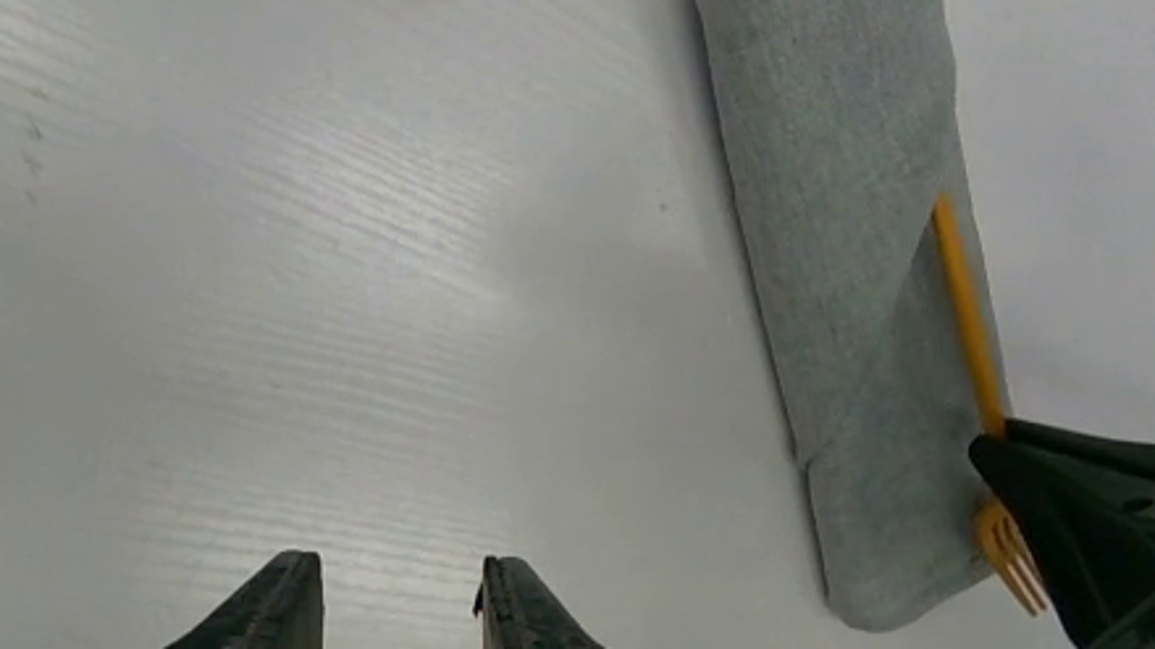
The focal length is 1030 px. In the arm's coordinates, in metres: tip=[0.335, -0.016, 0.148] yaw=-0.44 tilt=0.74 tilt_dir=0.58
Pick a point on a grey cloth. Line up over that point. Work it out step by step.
Grey cloth: at (820, 9)
Going straight down, the gripper lands at: (194, 391)
Error right in the picture ≈ 0.174 m
Error up in the picture ≈ 0.098 m
Picture right, in the arm's axes = (cos(yaw), sin(yaw)) = (cos(-0.44), sin(-0.44)) = (0.905, -0.426)
Picture up, in the arm's axes = (-sin(yaw), cos(yaw)) = (0.426, 0.905)
Move = error right × picture right + error up × picture up = 0.174 × (0.905, -0.426) + 0.098 × (0.426, 0.905) = (0.199, 0.015) m
New position = tip + move = (0.335, -0.016) + (0.199, 0.015) = (0.534, -0.001) m
Length of the move = √(0.199² + 0.015²) = 0.200 m
Lined up already (within 0.02 m)? 0.200 ≥ 0.02, so no
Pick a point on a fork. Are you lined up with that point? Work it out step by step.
Fork: at (1001, 542)
Going straight down, the gripper lands at: (194, 391)
Error right in the picture ≈ 0.285 m
Error up in the picture ≈ -0.079 m
Picture right, in the arm's axes = (cos(yaw), sin(yaw)) = (cos(-0.44), sin(-0.44)) = (0.905, -0.426)
Picture up, in the arm's axes = (-sin(yaw), cos(yaw)) = (0.426, 0.905)
Move = error right × picture right + error up × picture up = 0.285 × (0.905, -0.426) + (-0.079) × (0.426, 0.905) = (0.224, -0.193) m
New position = tip + move = (0.335, -0.016) + (0.224, -0.193) = (0.559, -0.209) m
Length of the move = √(0.224² + (-0.193)²) = 0.296 m
Lined up (within 0.02 m)? 0.296 ≥ 0.02, so no
